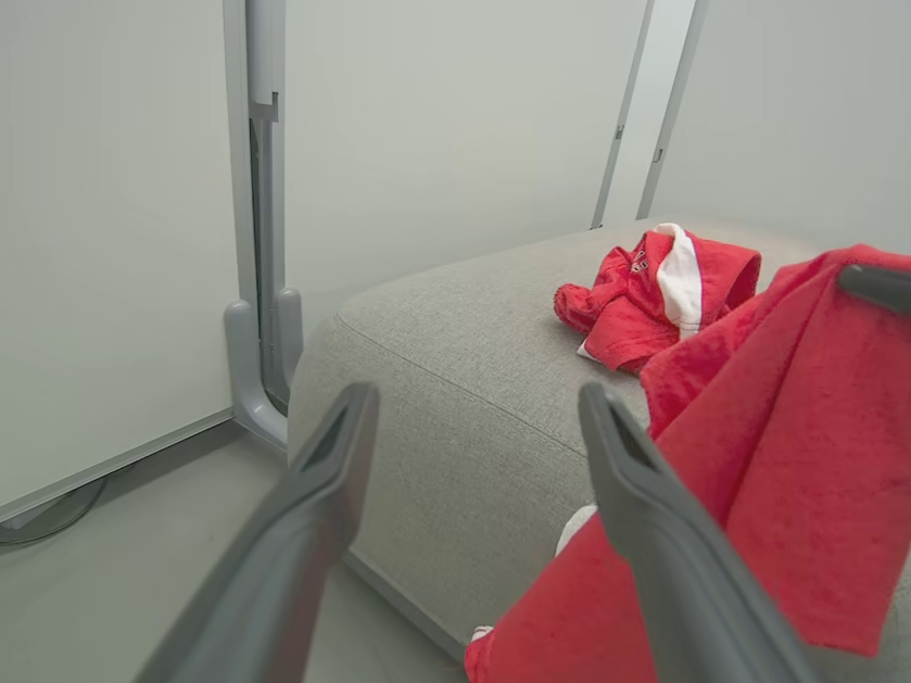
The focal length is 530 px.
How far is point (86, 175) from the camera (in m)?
0.51
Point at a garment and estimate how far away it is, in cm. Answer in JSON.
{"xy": [667, 286], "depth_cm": 40.8}
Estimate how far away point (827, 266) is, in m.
0.20
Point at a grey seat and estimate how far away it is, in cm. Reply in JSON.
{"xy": [455, 337], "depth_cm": 46.1}
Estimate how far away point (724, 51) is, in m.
1.24
